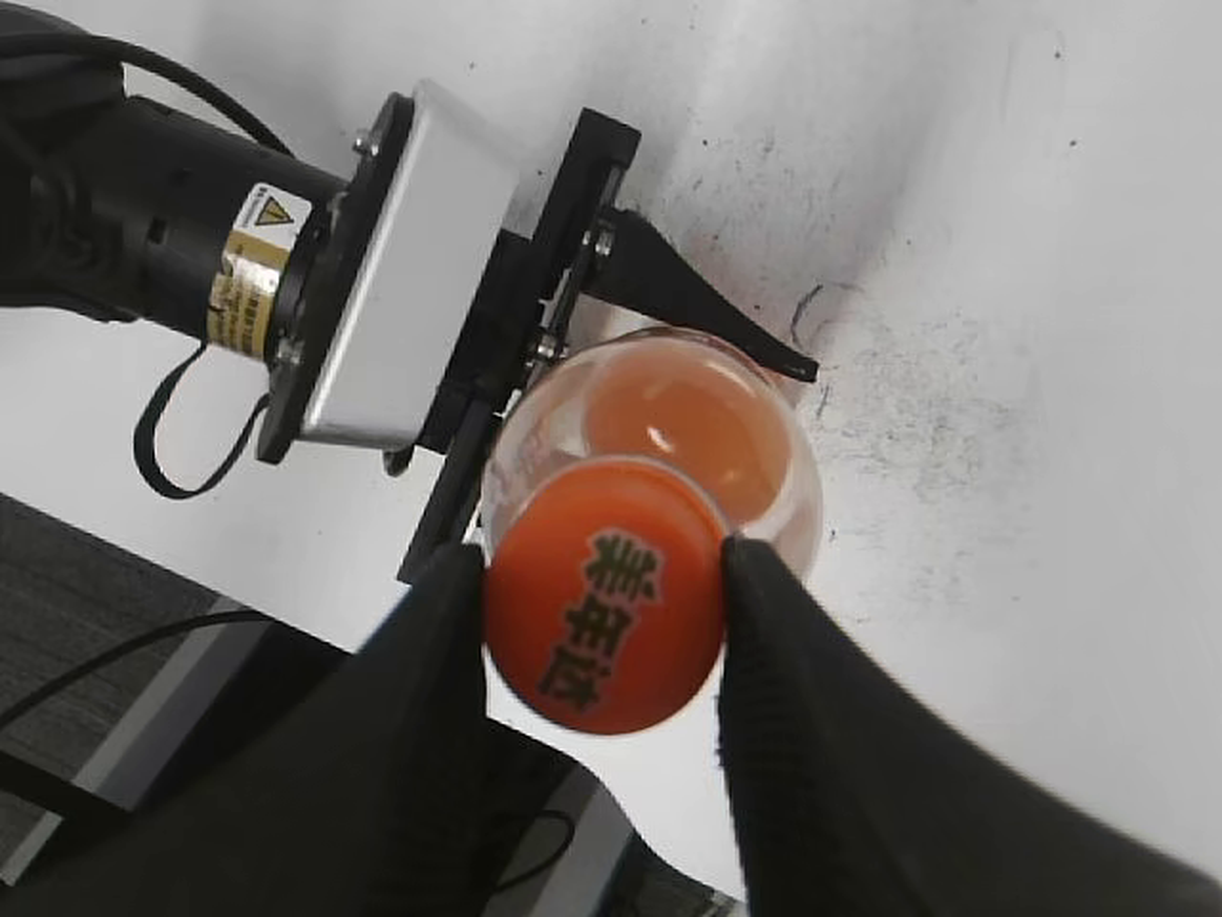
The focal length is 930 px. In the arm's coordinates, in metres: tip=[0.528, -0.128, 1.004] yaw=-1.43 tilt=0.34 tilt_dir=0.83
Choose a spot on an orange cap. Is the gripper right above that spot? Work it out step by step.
Orange cap: pixel (606, 621)
Where the gripper would land: (607, 620)
Error right in the image ≈ 0.003 m
Error up in the image ≈ 0.005 m
Image right, in the arm's axes = (cos(yaw), sin(yaw)) = (cos(-1.43), sin(-1.43)) = (0.140, -0.990)
Image up, in the arm's axes = (-sin(yaw), cos(yaw)) = (0.990, 0.140)
Move = error right × image right + error up × image up = 0.003 × (0.140, -0.990) + 0.005 × (0.990, 0.140) = (0.005, -0.002) m
Target = tip + move = (0.528, -0.128) + (0.005, -0.002) = (0.533, -0.130) m
Distance to move = √(0.005² + (-0.002)²) = 0.005 m
Lined up (within 0.02 m)? 0.005 < 0.02, so yes
